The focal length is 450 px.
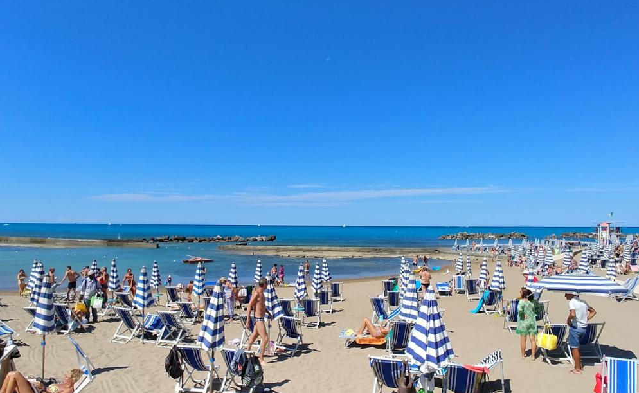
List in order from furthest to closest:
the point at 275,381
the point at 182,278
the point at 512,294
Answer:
the point at 182,278 → the point at 512,294 → the point at 275,381

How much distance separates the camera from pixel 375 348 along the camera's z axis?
9.16m

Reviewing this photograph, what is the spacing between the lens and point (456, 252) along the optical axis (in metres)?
54.4

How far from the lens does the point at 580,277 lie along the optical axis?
8.05 meters

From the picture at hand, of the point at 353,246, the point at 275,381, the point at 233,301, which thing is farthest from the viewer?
the point at 353,246

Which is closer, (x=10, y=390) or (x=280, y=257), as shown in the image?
(x=10, y=390)

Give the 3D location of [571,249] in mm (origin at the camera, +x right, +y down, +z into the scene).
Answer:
(25397, 5456, 47426)

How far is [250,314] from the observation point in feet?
26.4

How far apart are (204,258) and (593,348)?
3580 cm

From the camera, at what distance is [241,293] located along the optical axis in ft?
47.9

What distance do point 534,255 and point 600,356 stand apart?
78.5 ft

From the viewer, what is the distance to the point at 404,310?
29.7ft

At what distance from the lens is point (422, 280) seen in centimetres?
1535

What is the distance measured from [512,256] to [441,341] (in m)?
35.1

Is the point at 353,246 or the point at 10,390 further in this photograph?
the point at 353,246

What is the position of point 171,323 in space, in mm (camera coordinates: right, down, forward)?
(-3093, 2663, 9287)

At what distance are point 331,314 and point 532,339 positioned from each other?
6.47m

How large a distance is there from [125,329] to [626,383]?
1005 centimetres

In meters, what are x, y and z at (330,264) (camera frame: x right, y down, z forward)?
(0.82, 5.72, 37.83)

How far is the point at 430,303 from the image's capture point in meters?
5.58

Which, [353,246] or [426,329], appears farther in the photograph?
[353,246]

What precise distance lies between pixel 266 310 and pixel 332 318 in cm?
493

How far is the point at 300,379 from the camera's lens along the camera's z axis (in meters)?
7.35
